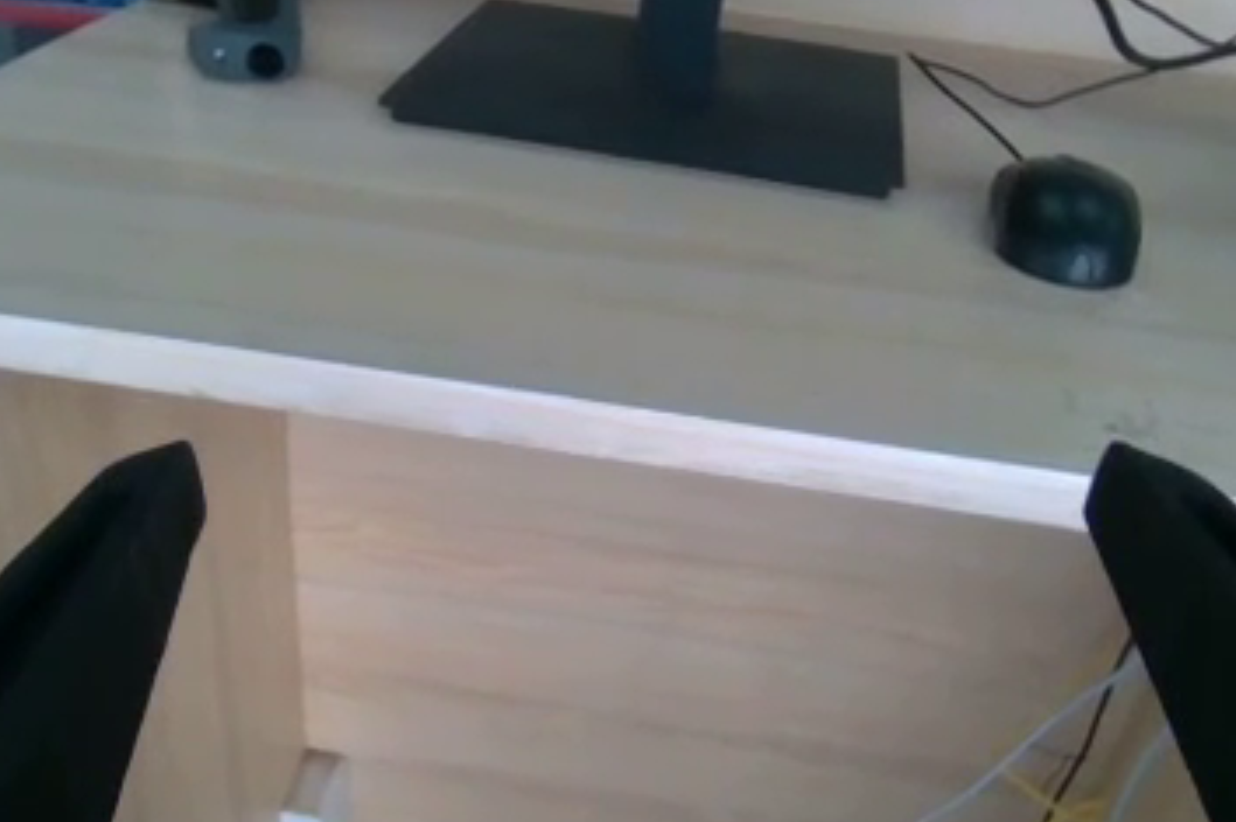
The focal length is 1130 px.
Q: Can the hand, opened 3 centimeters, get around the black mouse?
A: No.
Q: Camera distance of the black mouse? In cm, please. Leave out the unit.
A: 42.3
